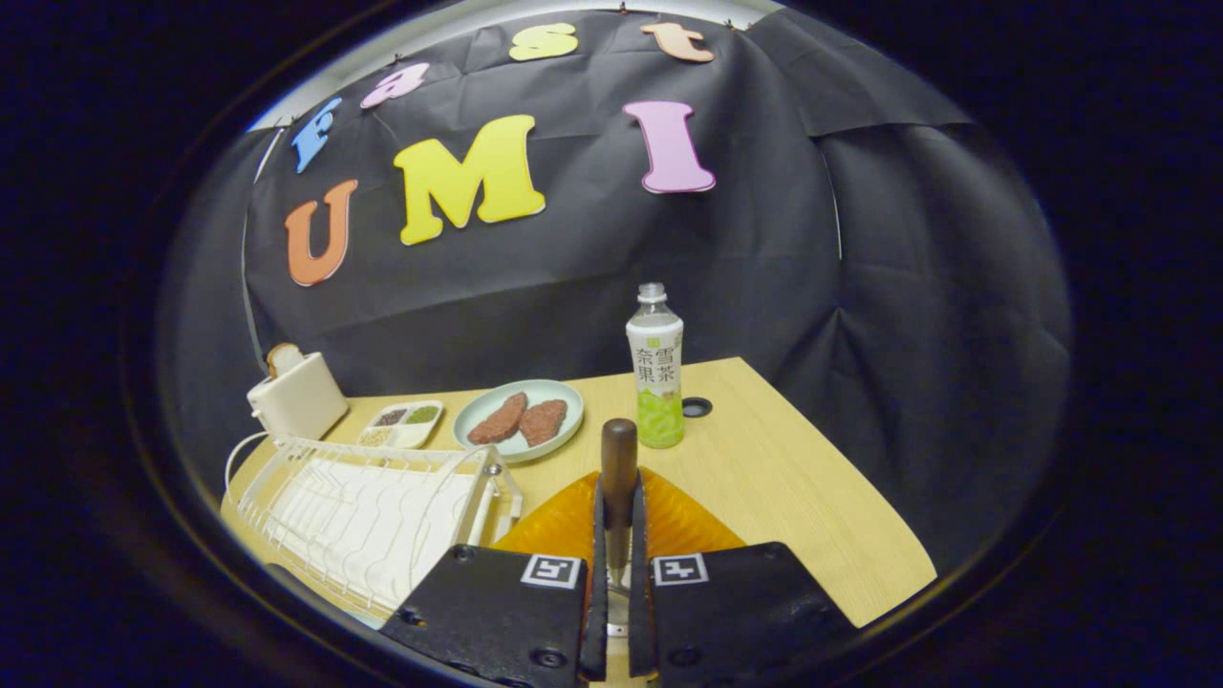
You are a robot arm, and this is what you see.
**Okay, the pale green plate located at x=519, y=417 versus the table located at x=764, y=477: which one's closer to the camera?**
the table

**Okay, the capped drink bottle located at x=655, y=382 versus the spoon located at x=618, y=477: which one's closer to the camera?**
the spoon

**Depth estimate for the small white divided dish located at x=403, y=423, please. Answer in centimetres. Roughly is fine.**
44 centimetres

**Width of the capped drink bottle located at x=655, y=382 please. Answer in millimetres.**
47 millimetres

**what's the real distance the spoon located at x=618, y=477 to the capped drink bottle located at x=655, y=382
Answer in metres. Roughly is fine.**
0.20 metres

